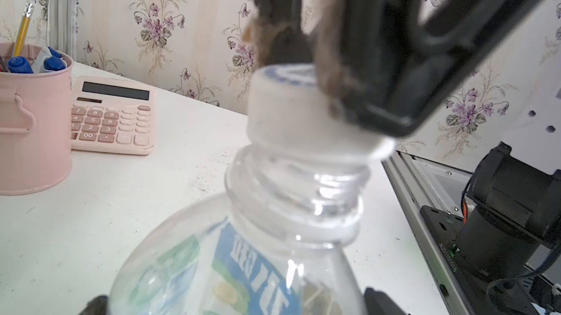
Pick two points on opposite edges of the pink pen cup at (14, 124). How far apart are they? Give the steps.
Actual span: about 11.1 cm
Edges: (12, 73), (17, 194)
Apparent span = sqrt((17 - 12)^2 + (194 - 73)^2) = 121 px
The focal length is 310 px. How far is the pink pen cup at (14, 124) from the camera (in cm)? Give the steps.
Distance = focal length * actual span / apparent span = 310 * 11.1 / 121 = 28.4 cm
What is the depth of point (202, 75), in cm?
69.7
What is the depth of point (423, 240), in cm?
40.8
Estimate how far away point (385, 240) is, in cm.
38.4
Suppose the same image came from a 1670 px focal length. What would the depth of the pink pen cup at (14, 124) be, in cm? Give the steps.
Distance = focal length * actual span / apparent span = 1670 * 11.1 / 121 = 153.2 cm
